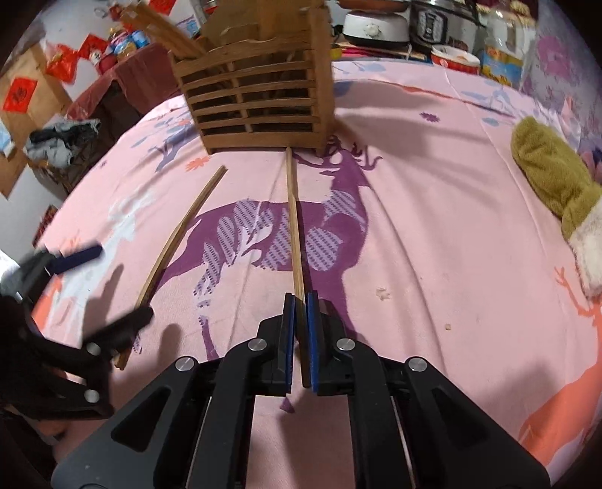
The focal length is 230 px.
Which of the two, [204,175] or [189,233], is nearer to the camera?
[189,233]

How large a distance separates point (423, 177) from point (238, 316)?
0.171 m

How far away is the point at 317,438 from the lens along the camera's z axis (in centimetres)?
8.3

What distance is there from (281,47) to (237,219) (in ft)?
0.462

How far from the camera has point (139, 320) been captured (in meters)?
0.108

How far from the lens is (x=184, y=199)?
0.653 feet

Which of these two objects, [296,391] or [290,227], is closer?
[296,391]

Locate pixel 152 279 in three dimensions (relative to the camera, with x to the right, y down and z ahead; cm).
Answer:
(-11.5, 3.0, 14.9)

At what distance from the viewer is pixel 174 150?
0.878 feet

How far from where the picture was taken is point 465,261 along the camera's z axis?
4.75 inches

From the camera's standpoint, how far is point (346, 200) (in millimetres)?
164

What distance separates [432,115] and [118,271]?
0.383 metres

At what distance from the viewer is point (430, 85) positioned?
27.9cm

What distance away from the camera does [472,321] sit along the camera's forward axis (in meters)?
0.100

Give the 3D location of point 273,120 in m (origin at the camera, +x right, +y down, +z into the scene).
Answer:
(-0.026, -0.110, 0.190)

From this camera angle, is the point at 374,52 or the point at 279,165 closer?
the point at 279,165

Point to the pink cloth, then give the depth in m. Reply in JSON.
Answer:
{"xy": [433, 245], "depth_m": 0.131}

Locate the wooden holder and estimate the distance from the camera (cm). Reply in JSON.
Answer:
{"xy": [260, 102], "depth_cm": 17.7}

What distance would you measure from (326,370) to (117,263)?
209mm
